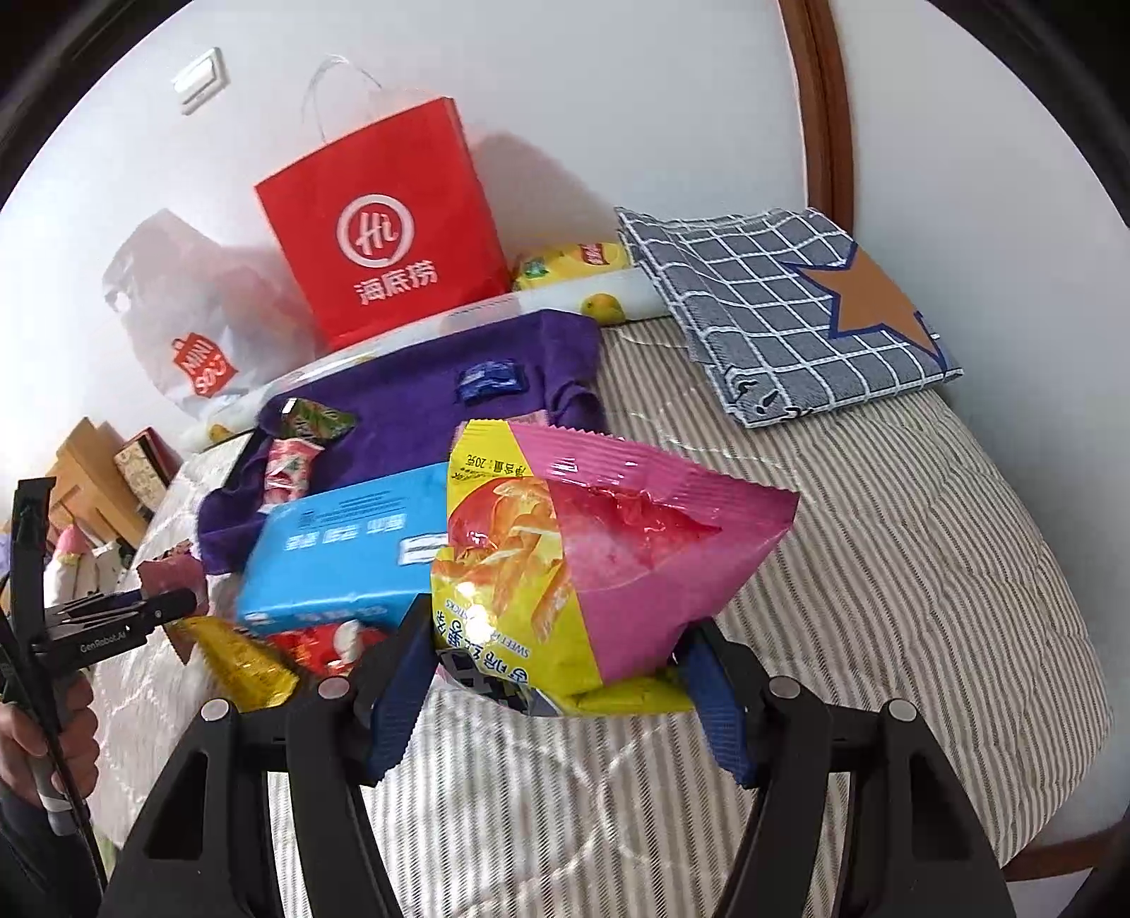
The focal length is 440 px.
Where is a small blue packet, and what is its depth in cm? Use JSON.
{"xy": [492, 377], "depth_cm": 35.5}
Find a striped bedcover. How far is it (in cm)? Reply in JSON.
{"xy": [912, 581], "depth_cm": 18.1}
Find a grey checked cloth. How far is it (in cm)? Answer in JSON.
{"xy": [755, 320], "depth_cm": 31.6}
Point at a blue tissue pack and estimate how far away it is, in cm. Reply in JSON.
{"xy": [347, 553], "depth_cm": 20.0}
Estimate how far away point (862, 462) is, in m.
0.244
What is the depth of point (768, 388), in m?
0.268
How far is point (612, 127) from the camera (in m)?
0.392
